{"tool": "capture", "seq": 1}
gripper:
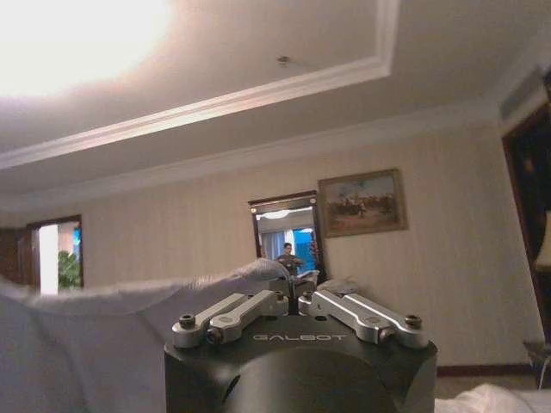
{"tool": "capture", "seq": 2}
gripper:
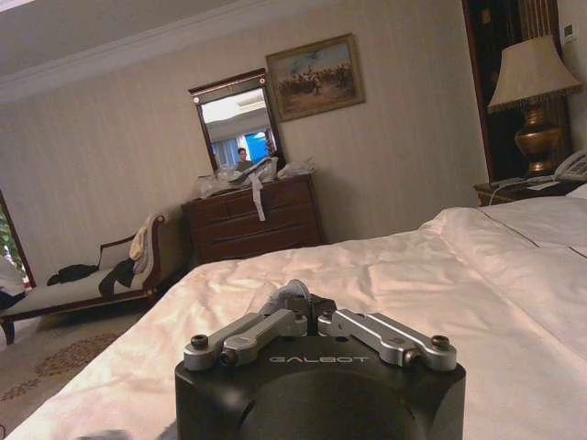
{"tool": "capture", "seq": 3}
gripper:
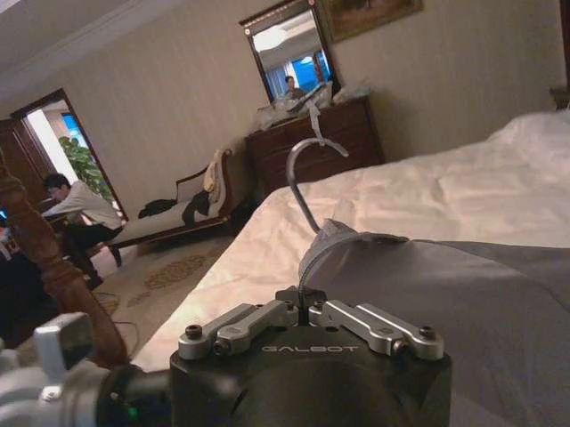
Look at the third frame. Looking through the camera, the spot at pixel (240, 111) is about 3.76 m away.
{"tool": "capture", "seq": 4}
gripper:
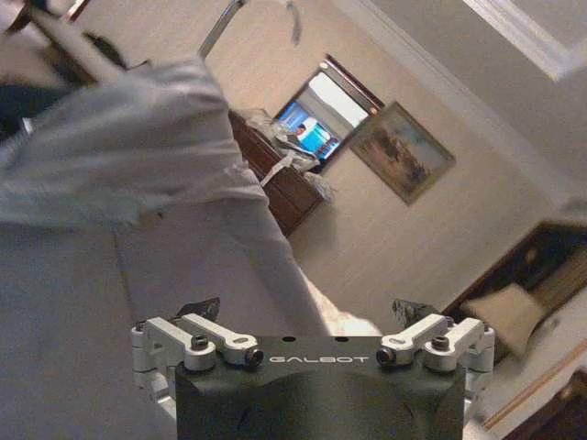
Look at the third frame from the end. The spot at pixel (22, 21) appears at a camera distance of 2.71 m.
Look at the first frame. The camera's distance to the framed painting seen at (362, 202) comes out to 3.48 m.
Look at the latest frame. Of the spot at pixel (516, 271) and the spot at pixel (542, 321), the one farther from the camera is the spot at pixel (516, 271).
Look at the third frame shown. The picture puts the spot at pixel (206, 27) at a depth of 3.52 m.
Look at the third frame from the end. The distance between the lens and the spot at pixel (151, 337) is 1.03 m.
